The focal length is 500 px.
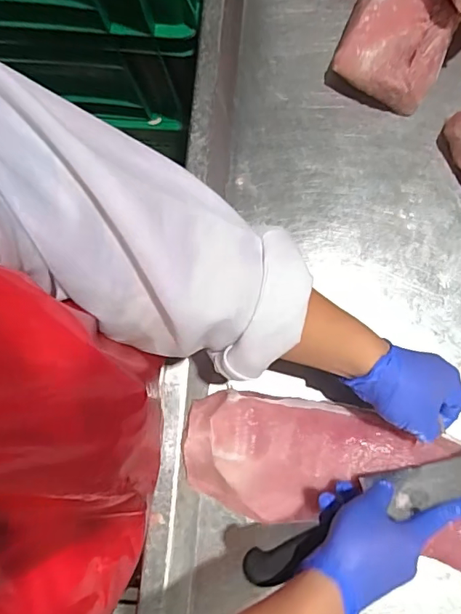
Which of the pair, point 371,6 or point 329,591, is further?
point 371,6

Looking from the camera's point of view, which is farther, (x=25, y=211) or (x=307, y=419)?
(x=307, y=419)

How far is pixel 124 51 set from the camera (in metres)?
0.792

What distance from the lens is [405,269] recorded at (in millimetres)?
583

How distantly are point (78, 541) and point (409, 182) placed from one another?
516mm

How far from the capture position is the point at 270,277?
37.0 cm

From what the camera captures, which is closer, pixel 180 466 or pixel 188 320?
pixel 188 320

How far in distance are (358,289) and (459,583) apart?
0.332 metres

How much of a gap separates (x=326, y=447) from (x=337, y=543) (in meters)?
0.119

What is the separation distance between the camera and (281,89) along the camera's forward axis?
2.058 feet

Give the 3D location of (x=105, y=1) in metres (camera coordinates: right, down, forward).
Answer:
(-0.168, -0.423, 0.692)

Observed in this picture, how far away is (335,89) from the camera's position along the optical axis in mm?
628

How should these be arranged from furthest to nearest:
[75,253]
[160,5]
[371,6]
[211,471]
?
1. [160,5]
2. [371,6]
3. [211,471]
4. [75,253]

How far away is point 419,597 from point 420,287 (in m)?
0.335

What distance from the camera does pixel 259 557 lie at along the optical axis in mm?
428

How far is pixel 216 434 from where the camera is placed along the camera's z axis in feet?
1.689

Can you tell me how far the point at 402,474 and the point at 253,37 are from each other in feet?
1.870

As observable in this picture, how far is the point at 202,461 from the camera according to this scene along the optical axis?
1.695 ft

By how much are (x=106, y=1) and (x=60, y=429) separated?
2.124ft

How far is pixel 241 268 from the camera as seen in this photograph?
0.354 metres

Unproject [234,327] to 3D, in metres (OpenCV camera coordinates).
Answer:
(0.005, 0.014, 0.361)

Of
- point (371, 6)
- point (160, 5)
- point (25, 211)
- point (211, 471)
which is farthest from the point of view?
point (160, 5)

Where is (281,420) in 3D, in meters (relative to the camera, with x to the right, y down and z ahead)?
(0.055, 0.116, 0.516)
